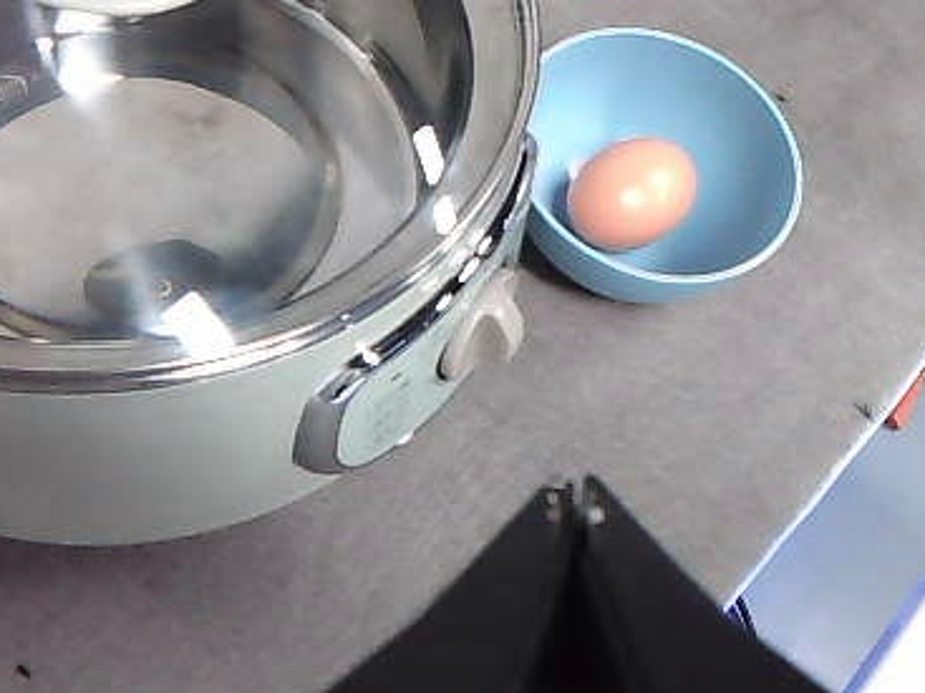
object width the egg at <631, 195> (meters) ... 0.051
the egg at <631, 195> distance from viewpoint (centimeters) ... 44.1
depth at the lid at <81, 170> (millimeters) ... 398
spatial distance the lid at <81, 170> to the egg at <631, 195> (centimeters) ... 19.7
